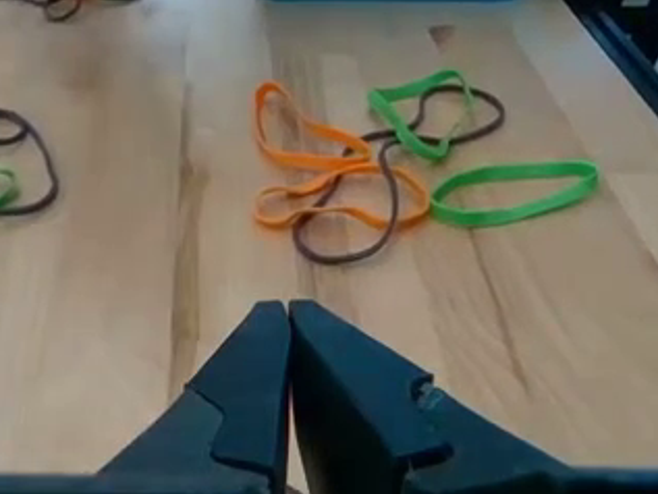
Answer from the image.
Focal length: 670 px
nearest pick (the spot at pixel (x=582, y=391), the spot at pixel (x=646, y=30)): The spot at pixel (x=582, y=391)
depth reading for the spot at pixel (x=48, y=75): 34.5 centimeters
the spot at pixel (x=42, y=391) camera distance: 21.6 centimeters
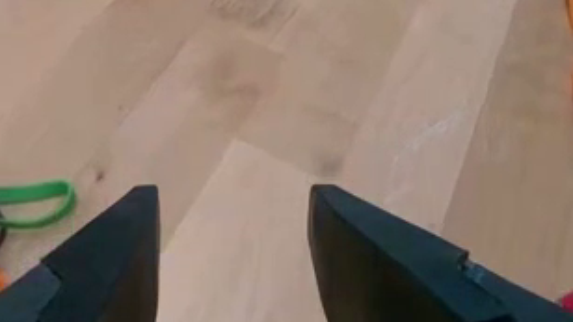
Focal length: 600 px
nearest pick (the spot at pixel (x=226, y=54), the spot at pixel (x=168, y=185)): The spot at pixel (x=168, y=185)
depth reading for the spot at pixel (x=196, y=162): 26.1 centimeters
the spot at pixel (x=101, y=64) camera distance: 27.9 centimeters
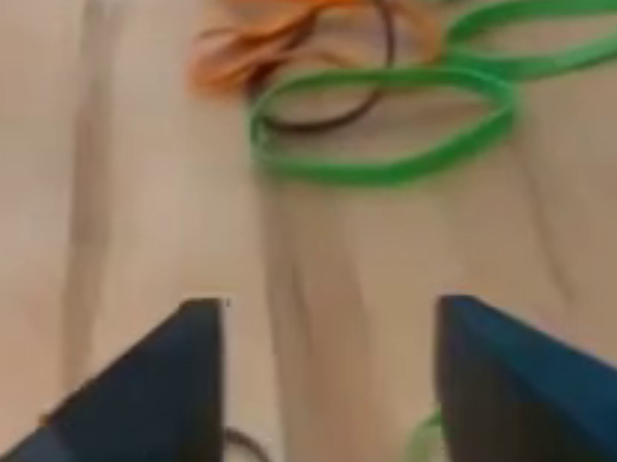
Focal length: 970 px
nearest pick (the spot at pixel (x=287, y=371), the spot at pixel (x=22, y=129)): The spot at pixel (x=287, y=371)
depth reading for the spot at pixel (x=448, y=165): 26.1 centimeters
the spot at pixel (x=287, y=377) camera distance: 21.5 centimeters
